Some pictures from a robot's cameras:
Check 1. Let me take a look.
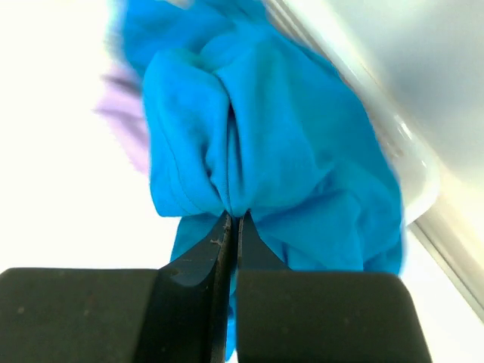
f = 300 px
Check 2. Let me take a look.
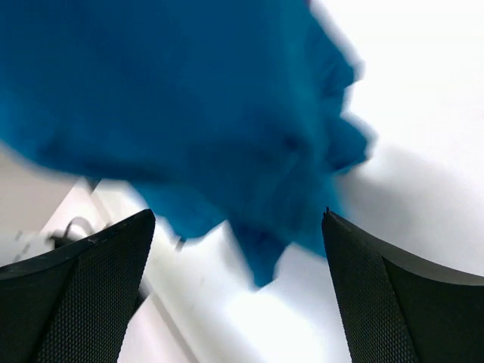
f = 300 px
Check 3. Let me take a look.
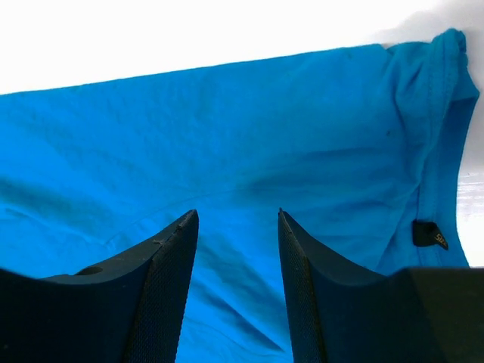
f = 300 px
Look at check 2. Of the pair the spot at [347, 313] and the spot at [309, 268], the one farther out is the spot at [309, 268].
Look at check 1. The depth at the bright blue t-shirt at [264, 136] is 15.9 cm.
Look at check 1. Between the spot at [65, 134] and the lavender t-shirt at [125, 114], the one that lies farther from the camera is the spot at [65, 134].
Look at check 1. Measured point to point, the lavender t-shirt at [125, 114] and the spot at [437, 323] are 44.7 cm apart.
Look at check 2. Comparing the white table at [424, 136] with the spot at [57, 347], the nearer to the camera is the spot at [57, 347].
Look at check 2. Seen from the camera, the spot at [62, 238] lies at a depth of 46.9 cm.
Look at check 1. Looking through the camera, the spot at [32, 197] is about 40.9 cm away.
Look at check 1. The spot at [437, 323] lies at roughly 35.4 cm from the camera.
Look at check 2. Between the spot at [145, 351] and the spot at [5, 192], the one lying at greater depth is the spot at [5, 192].
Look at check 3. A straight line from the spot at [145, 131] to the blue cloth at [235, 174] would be 6.7 cm long.
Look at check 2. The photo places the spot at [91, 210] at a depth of 66.4 cm.
